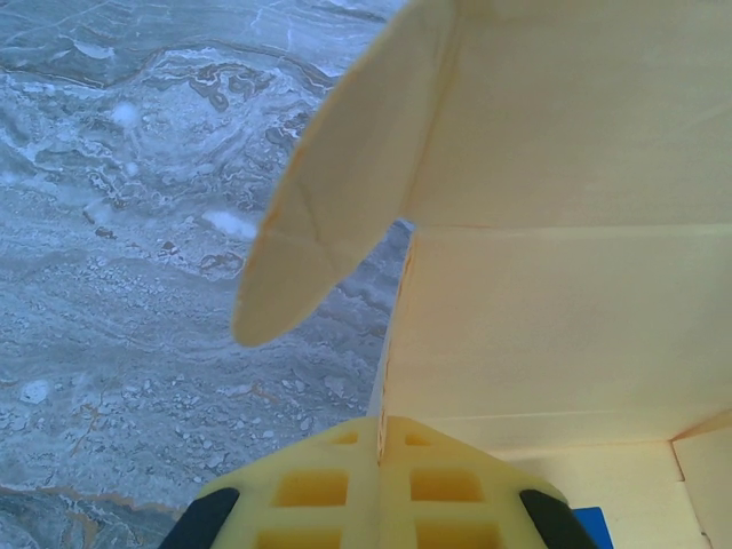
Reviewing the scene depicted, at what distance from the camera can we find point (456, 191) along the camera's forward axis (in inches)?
2.72

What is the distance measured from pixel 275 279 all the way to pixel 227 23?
344mm

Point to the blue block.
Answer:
(595, 526)

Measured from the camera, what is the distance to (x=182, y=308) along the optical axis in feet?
0.70

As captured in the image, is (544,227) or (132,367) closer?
(544,227)

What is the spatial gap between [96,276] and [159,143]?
9.2 cm

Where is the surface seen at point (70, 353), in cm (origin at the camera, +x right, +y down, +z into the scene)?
(-13.4, 3.5, 19.7)

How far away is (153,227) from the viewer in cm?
23.5

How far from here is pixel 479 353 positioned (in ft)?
0.36

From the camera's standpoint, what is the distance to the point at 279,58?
318 mm

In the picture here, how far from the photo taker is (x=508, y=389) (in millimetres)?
127

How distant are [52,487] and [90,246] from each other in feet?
0.37

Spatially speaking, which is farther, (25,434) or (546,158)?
(25,434)

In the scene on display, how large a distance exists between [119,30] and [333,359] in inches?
11.38

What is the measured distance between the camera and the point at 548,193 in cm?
7.2

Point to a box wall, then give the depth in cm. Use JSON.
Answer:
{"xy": [549, 320], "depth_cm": 10.2}

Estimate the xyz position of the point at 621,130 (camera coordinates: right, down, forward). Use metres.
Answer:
(0.036, -0.021, 0.064)

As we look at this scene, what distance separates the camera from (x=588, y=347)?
0.11 metres

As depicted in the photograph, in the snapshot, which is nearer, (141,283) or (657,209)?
(657,209)
